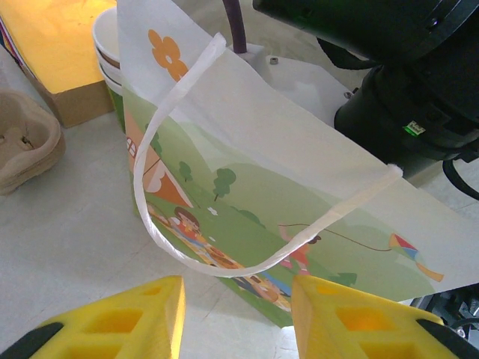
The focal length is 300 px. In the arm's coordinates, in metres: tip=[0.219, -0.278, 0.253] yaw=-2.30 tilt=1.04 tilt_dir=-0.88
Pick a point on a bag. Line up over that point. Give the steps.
Bag: pixel (238, 170)
Where the gripper would land: (178, 343)
Offset right in the picture ≈ 0.008 m
Offset up in the picture ≈ 0.063 m
Picture right, in the arm's axes = (cos(yaw), sin(yaw)) = (cos(-2.30), sin(-2.30)) = (-0.666, -0.746)
Picture up, in the arm's axes = (-sin(yaw), cos(yaw)) = (0.746, -0.666)
Move = offset right × picture right + offset up × picture up = 0.008 × (-0.666, -0.746) + 0.063 × (0.746, -0.666) = (0.042, -0.048) m
New position = tip + move = (0.219, -0.278) + (0.042, -0.048) = (0.261, -0.326) m
Distance to move = √(0.042² + (-0.048)²) = 0.064 m
Lined up to begin with (within 0.02 m)? 0.064 ≥ 0.02, so no
